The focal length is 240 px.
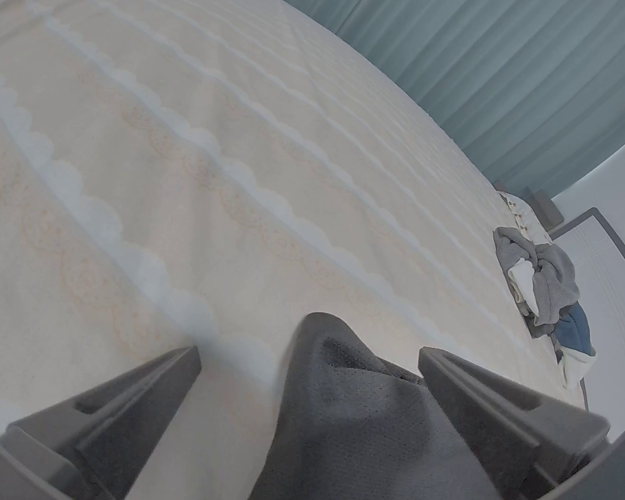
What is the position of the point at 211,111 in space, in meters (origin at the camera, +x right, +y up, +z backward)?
(-0.071, 0.097, -0.147)

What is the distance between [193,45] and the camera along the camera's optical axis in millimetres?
176

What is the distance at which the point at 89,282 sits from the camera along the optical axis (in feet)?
0.226

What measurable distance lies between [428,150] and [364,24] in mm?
1091

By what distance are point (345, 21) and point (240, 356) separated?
5.128ft

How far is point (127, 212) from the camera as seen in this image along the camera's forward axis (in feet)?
0.290

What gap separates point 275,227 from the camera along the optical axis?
131mm

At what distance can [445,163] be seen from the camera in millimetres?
510

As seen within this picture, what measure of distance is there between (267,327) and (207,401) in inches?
1.54

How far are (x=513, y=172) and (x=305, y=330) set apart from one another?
1.784 metres

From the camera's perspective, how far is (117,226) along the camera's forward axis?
83 mm

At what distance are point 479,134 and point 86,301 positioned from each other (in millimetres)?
1676

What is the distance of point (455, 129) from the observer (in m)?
1.195

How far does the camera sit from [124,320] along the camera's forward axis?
0.235 feet

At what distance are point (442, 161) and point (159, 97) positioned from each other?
565mm

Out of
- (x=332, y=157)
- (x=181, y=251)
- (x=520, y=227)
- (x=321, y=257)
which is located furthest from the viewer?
(x=520, y=227)

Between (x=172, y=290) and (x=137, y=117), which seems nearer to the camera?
(x=172, y=290)

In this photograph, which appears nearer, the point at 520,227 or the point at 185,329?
the point at 185,329

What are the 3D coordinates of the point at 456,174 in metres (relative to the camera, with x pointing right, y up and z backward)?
(0.358, 0.182, -0.528)

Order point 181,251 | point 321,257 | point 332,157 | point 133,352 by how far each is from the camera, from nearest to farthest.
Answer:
point 133,352, point 181,251, point 321,257, point 332,157

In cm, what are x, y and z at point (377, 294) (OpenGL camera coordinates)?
(4.1, -2.9, -15.2)

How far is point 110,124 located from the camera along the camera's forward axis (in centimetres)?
9.8
